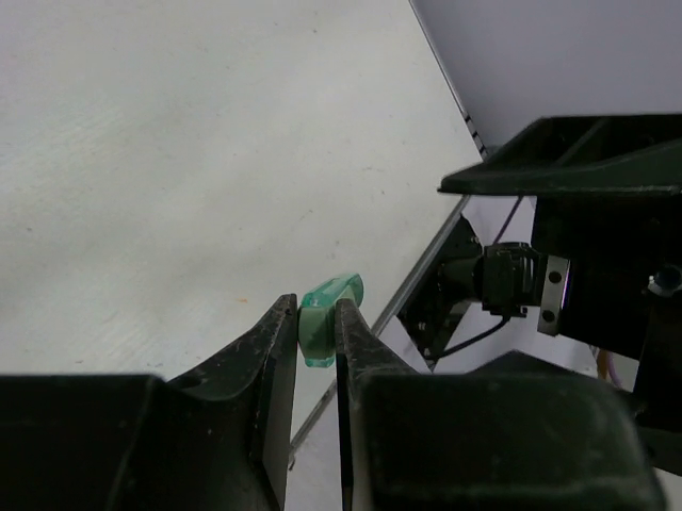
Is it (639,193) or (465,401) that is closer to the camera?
(465,401)

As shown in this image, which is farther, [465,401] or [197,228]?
[197,228]

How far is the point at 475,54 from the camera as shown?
24.50 inches

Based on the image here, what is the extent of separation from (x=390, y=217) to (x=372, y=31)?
23.4cm

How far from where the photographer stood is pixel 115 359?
0.318m

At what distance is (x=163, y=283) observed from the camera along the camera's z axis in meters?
0.344

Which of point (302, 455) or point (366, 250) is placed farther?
point (366, 250)

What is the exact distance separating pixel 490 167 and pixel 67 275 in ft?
0.966

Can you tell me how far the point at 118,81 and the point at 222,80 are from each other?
3.60 inches

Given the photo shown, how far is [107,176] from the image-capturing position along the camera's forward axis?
32.0 centimetres

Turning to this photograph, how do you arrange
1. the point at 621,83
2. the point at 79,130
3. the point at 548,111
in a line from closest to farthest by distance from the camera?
the point at 79,130, the point at 621,83, the point at 548,111

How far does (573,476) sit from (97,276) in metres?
0.343

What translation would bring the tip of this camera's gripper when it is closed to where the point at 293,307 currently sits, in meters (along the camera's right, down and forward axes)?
(-0.007, -0.001, -0.013)

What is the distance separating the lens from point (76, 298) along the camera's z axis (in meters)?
0.303

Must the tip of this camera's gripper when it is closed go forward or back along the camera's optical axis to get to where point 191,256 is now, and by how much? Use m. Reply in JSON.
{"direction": "forward", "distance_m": 0.211}

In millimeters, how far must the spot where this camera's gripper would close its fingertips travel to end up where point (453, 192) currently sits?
60

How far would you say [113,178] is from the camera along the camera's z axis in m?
0.322

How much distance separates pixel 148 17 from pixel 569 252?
1.188 ft

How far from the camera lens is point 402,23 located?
1.828ft

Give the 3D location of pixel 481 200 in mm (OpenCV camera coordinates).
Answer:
(234, -93, 660)

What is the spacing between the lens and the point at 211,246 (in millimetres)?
372

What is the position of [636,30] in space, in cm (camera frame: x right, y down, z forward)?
(37.1, -28.0, 50.6)

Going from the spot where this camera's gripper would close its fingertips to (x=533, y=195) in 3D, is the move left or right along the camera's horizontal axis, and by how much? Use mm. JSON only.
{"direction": "right", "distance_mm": 69}

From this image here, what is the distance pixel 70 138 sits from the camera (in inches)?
11.99

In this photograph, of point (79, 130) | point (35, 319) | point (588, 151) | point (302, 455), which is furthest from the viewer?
point (302, 455)

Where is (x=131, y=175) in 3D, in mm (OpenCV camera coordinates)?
(-161, -67, 331)

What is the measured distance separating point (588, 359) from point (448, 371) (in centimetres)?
52.7
